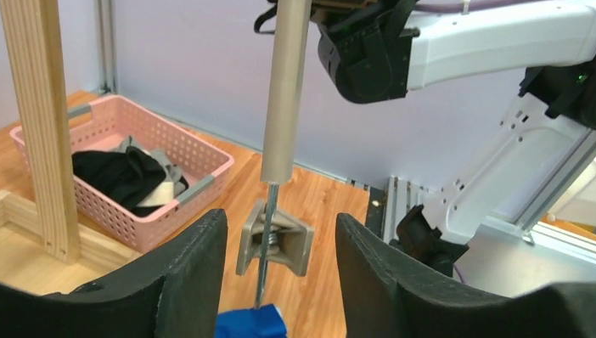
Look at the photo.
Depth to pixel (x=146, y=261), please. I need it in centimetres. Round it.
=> Pixel (x=146, y=261) sits about 9 centimetres away.
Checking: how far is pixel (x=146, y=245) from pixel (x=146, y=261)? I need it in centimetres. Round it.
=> My estimate is 46 centimetres.
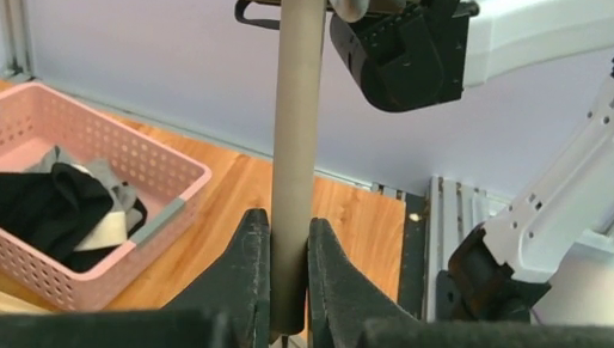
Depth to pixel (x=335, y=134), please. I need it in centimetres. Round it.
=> Pixel (x=335, y=134) sits about 84 centimetres away.
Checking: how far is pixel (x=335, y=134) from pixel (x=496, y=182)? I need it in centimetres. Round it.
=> My estimate is 27 centimetres.
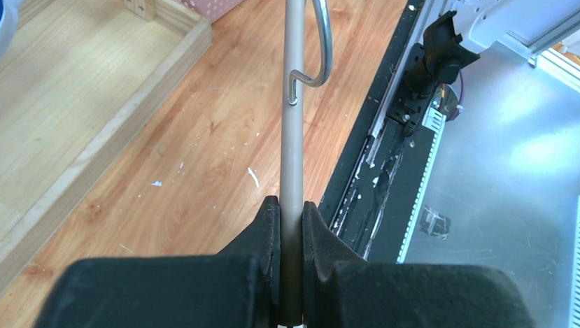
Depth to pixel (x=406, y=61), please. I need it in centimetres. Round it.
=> Pixel (x=406, y=61) sits about 60 centimetres away.
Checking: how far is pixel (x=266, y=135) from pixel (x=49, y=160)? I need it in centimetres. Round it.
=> My estimate is 30 centimetres.
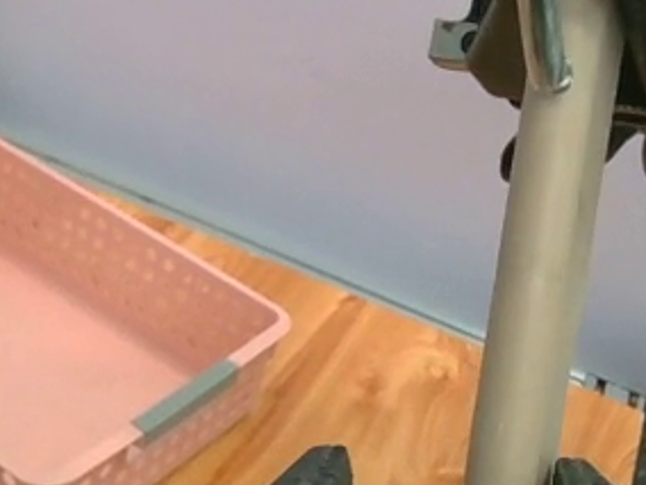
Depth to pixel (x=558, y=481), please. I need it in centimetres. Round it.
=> Pixel (x=558, y=481) sits about 13 centimetres away.
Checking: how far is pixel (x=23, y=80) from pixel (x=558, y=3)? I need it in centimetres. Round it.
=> My estimate is 89 centimetres.
